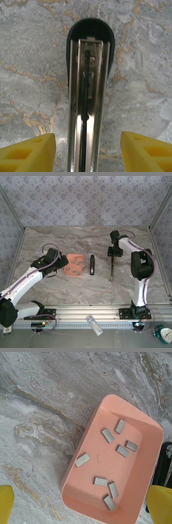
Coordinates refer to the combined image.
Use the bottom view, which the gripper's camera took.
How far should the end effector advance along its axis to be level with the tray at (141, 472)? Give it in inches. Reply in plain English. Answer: The gripper's remaining advance to be level with the tray at (141, 472) is 5.2 inches.
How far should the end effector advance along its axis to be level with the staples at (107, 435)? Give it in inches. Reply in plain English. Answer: The gripper's remaining advance to be level with the staples at (107, 435) is 6.5 inches.
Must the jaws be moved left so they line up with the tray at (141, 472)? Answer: No.
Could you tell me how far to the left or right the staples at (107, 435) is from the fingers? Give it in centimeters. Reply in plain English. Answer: Measured left/right from the fingertips, the staples at (107, 435) sits 5.0 centimeters to the right.
